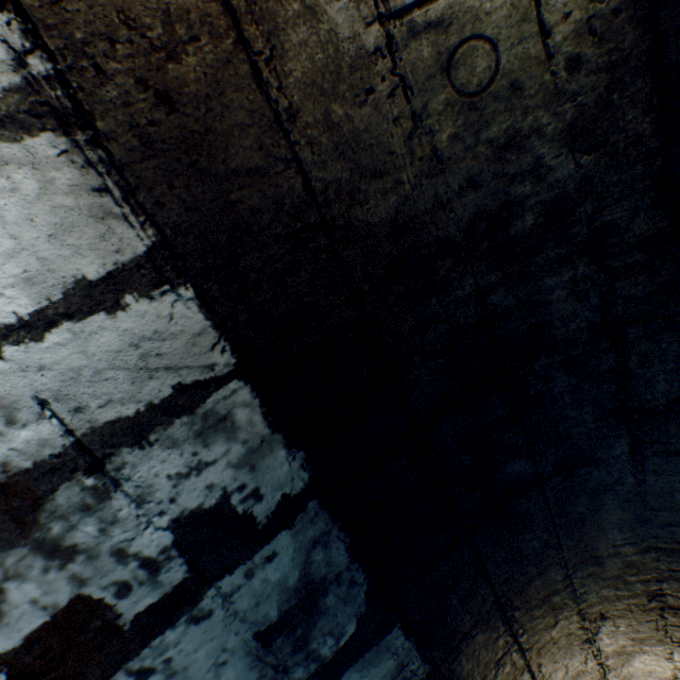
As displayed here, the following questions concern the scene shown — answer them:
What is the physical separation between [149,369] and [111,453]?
0.18m

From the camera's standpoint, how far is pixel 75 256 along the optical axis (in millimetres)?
615

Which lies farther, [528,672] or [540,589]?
[528,672]

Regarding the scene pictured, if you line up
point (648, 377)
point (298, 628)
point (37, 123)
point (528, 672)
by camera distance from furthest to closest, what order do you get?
point (528, 672), point (648, 377), point (298, 628), point (37, 123)

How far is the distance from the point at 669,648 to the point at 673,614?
0.28 meters

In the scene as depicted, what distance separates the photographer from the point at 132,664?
730 millimetres

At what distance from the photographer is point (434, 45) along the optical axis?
2.56 ft

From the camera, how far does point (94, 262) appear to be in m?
0.63

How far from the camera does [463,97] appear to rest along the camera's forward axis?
2.68 ft

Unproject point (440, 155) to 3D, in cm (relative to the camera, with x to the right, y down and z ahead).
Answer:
(25, -46, 85)

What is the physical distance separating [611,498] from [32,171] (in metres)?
1.88

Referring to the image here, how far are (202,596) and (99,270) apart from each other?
2.46 feet

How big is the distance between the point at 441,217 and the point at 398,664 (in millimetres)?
1412

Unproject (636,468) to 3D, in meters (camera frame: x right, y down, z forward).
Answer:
(1.04, 0.45, 1.19)

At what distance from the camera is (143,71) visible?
2.07ft

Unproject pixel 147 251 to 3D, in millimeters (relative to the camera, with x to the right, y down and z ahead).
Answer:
(-378, -174, 666)

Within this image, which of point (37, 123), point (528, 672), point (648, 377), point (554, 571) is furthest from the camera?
point (528, 672)

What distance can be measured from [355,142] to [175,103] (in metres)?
0.38

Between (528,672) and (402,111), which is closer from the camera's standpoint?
(402,111)

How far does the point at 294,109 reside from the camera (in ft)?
2.46

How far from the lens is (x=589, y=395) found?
3.60ft

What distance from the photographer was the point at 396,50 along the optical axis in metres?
0.77

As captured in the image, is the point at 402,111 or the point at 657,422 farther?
the point at 657,422
